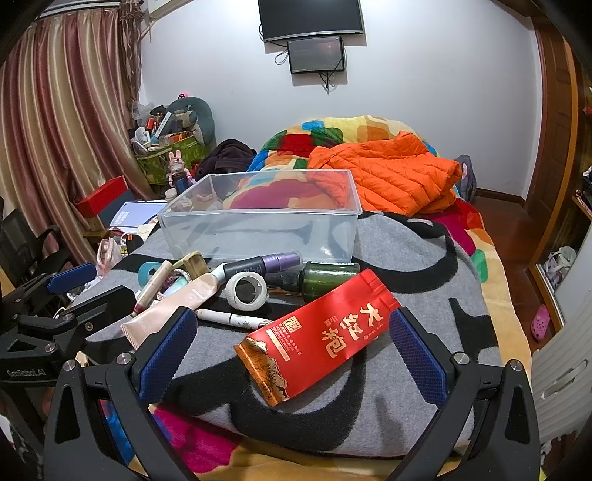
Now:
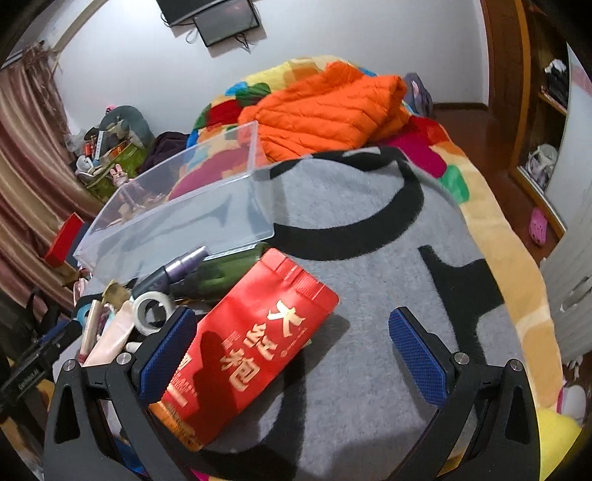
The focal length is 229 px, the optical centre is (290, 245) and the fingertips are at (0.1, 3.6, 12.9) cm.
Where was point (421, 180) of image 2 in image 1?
[459, 255]
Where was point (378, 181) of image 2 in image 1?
[429, 247]
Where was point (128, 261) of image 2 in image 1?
[200, 242]
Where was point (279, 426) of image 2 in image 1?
[343, 395]
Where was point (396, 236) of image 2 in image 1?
[435, 288]
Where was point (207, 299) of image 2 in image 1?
[299, 293]
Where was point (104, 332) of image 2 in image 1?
[172, 293]
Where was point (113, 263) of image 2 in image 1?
[184, 238]
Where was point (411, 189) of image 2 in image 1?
[450, 259]
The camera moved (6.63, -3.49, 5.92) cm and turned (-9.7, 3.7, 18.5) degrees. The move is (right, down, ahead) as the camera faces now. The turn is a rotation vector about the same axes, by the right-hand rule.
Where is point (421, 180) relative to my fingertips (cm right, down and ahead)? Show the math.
In image 1: (459, 255)
Lens distortion: too large to triangulate
Depth by eye: about 20.0 cm
Right of the camera: about 13.4 cm
Down from the camera: about -6.7 cm
Offset = (right, down, depth) - fingertips = (13.4, -6.7, 20.0) - (0.1, 3.6, 12.9) = (13.3, -10.3, 7.1) cm
Between the fingers? no
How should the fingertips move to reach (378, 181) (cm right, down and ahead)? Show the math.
In image 1: (429, 247)
Lens distortion: too large to triangulate
Depth by eye: about 21.1 cm
Right of the camera: about 8.7 cm
Down from the camera: about -6.4 cm
Offset = (right, down, depth) - fingertips = (8.7, -6.4, 21.1) - (0.1, 3.6, 12.9) = (8.6, -10.0, 8.2) cm
Between the fingers? no
